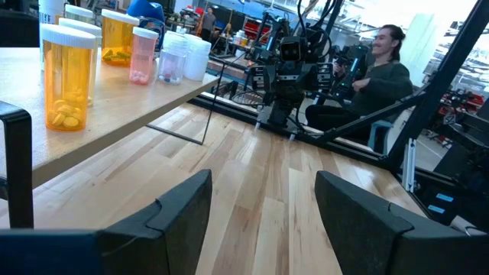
quick check: the white cap located at column 63, row 35 left or right of the tool tip
Format: JSON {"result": "left"}
Is moving up or moving down in the wrist cam view what aims the gripper at the white cap located at column 63, row 35? Format: JSON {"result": "up"}
What advance is still needed to bring the fingertips level with the white cap located at column 63, row 35 in inches? Format: JSON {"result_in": 1.9}
